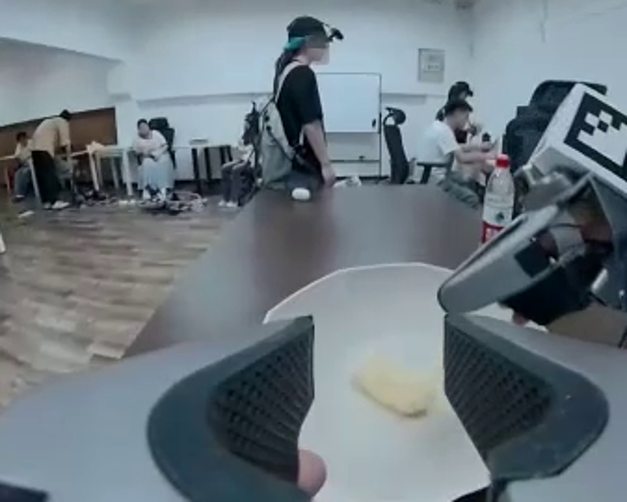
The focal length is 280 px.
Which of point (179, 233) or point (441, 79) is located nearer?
point (179, 233)

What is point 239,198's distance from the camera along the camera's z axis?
12.735 ft

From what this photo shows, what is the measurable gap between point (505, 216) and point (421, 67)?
15.674 ft

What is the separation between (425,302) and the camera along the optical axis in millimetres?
400

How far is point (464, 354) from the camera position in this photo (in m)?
0.085

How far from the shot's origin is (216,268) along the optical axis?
654 millimetres

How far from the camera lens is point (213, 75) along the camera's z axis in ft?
13.701

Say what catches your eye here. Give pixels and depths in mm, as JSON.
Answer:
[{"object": "sponge", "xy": [397, 389], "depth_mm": 332}]

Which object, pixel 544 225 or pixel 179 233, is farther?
pixel 179 233

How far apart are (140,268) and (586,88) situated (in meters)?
2.911

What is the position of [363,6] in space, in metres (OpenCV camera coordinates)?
(0.663, -4.039, 3.521)

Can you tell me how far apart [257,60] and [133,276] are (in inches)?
148.60

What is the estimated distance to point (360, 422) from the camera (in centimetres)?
29.2

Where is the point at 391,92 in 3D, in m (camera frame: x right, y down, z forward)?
(1.263, -2.690, 4.126)

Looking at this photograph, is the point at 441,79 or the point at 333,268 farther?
the point at 441,79

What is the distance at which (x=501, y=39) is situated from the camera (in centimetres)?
282.9

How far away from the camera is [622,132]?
102 mm

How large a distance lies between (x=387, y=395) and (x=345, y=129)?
4662 mm
